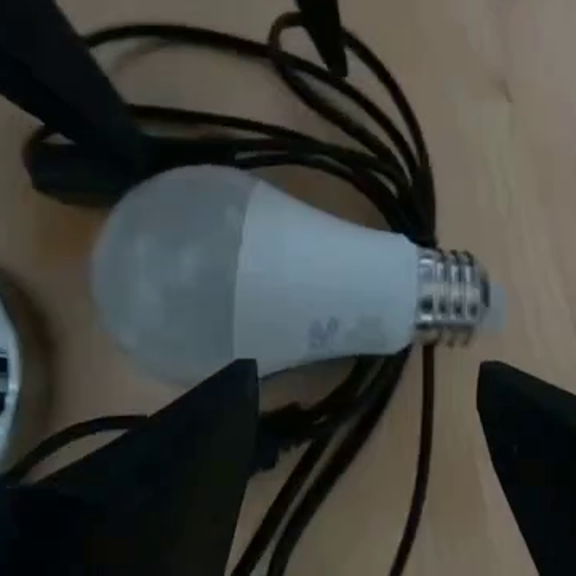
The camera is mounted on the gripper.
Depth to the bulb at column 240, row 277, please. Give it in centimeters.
The camera is separated from the bulb at column 240, row 277 by 12.5 cm.
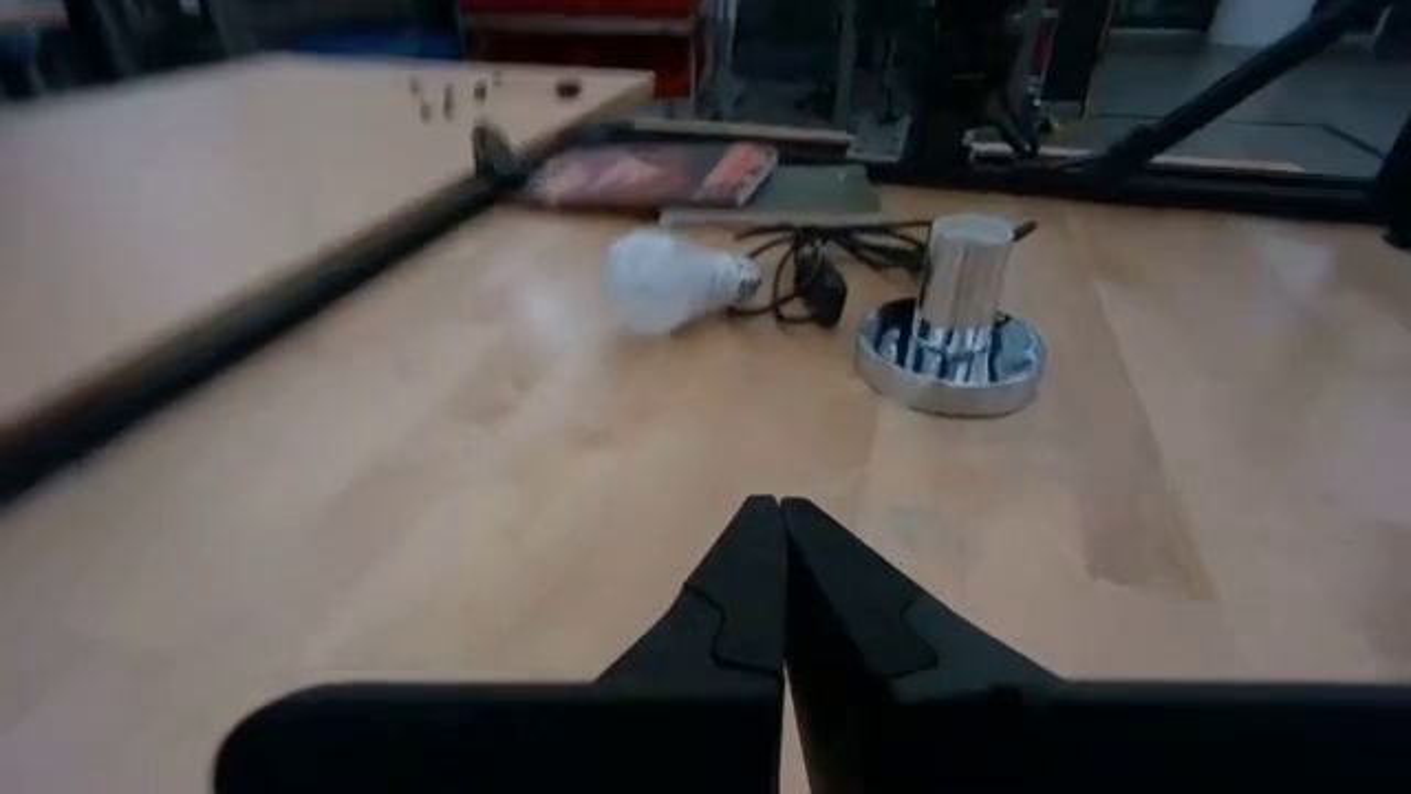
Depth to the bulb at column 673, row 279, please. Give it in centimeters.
The camera is separated from the bulb at column 673, row 279 by 40.6 cm.
